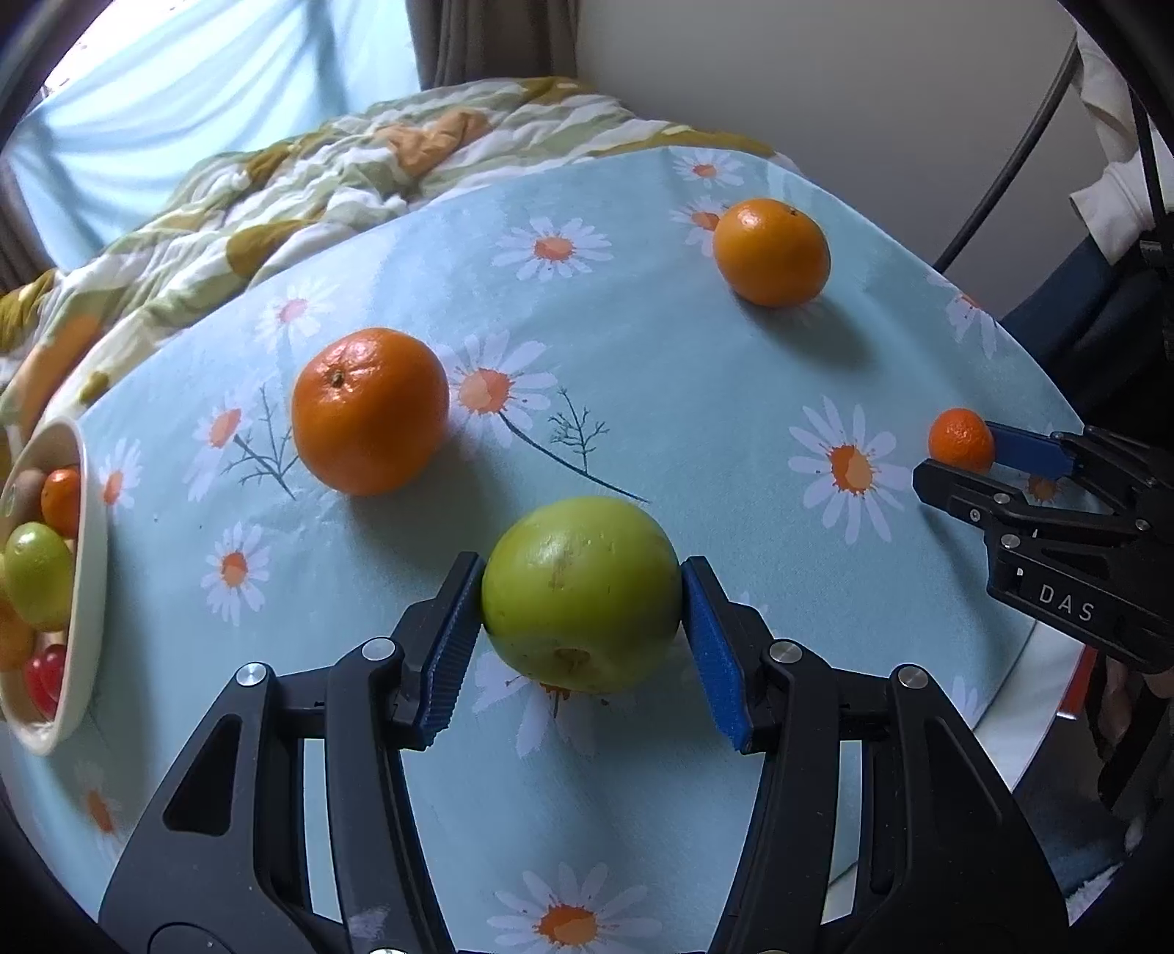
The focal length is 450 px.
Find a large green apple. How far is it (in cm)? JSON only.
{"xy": [580, 588], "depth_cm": 9.3}
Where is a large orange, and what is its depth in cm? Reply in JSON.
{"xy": [368, 409], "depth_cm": 12.3}
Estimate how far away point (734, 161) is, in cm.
27.4
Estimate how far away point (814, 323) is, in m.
0.205
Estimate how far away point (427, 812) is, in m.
0.102
